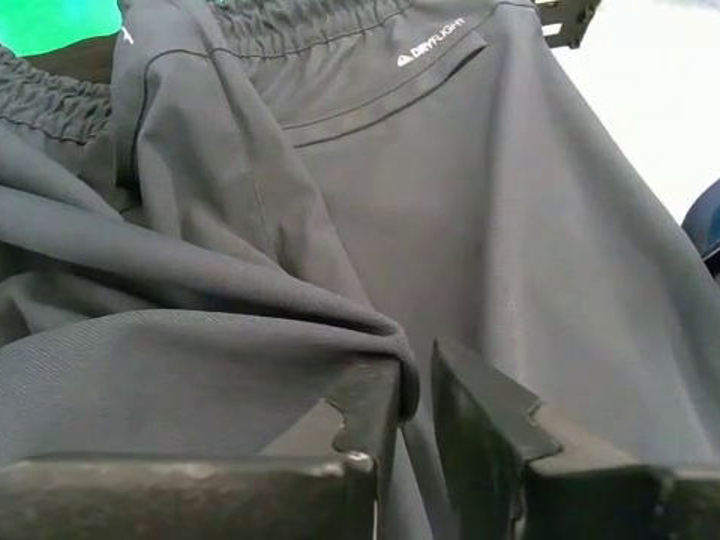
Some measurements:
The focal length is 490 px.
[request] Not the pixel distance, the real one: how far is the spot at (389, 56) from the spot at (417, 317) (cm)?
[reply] 17.5
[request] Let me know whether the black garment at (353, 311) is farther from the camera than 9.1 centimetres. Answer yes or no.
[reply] yes
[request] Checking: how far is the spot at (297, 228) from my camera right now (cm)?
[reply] 23.4
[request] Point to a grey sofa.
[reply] not in frame
